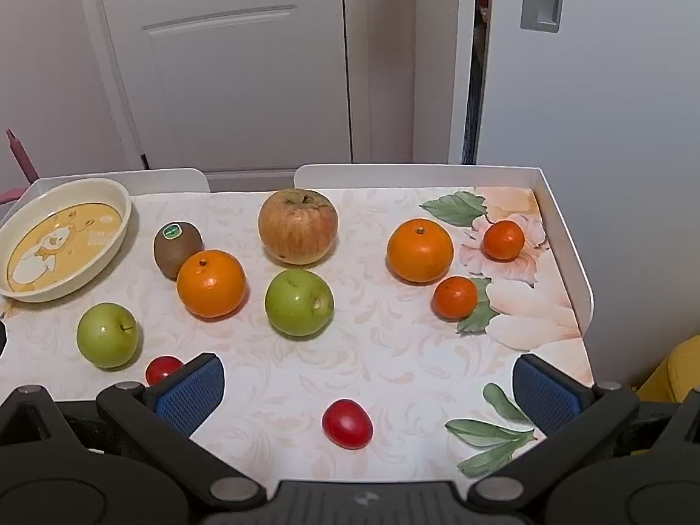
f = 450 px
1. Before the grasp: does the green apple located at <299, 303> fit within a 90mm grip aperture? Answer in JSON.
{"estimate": true}
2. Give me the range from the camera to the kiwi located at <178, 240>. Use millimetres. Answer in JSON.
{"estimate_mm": 402}
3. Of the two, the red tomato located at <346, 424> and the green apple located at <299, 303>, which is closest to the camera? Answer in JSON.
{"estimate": "red tomato"}
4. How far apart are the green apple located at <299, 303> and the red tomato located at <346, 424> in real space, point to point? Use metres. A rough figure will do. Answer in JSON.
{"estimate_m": 0.10}
